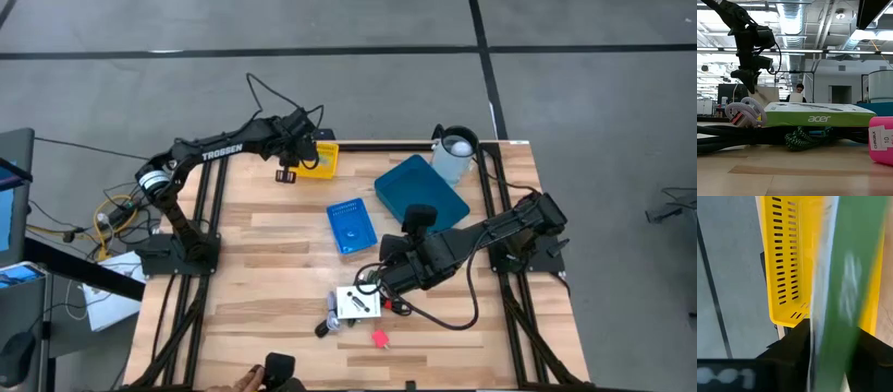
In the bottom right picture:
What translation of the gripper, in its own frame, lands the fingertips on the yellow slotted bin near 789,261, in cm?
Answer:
left by 3.4 cm, up by 2.3 cm and forward by 11.0 cm
